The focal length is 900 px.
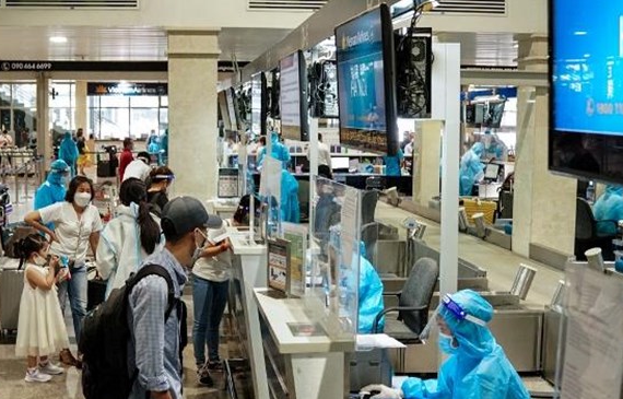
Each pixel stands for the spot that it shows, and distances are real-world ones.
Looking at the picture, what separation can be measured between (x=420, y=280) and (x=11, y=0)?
5.69 metres

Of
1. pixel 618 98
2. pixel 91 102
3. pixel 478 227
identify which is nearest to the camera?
pixel 618 98

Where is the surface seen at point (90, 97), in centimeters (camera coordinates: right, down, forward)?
(-836, -384, 3331)

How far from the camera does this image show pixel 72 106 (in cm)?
3331

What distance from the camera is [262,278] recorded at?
6839 mm

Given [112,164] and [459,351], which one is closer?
[459,351]

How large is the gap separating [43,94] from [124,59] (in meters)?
6.50

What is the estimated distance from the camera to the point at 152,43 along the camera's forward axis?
481 inches

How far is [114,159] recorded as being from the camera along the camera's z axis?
2292 cm

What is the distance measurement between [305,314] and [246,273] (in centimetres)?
280

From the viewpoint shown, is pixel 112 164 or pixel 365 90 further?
pixel 112 164

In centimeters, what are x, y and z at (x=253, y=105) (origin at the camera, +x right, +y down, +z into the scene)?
(-97, -154, 1471)

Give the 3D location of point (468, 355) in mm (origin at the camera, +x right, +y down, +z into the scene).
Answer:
(702, 707, 4129)

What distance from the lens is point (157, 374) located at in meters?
3.58

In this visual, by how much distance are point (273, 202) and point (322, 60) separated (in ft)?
4.21

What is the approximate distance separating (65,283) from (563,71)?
5.79m

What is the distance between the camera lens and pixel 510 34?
34.9 feet

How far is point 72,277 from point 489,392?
436cm

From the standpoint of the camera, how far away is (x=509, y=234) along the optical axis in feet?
42.9

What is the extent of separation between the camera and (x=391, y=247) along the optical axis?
10.7m

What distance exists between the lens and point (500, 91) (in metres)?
23.1

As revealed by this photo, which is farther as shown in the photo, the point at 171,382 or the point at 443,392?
the point at 443,392

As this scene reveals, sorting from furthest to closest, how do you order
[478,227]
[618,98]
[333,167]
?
1. [333,167]
2. [478,227]
3. [618,98]
